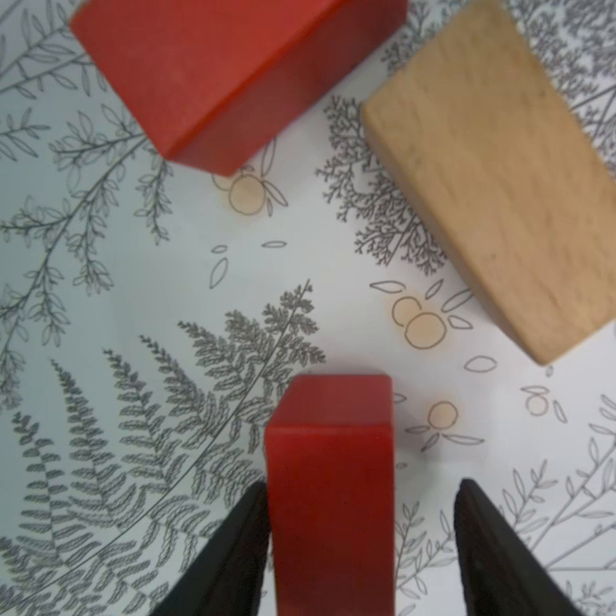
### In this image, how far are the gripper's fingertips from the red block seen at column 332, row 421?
About 31mm straight-line.

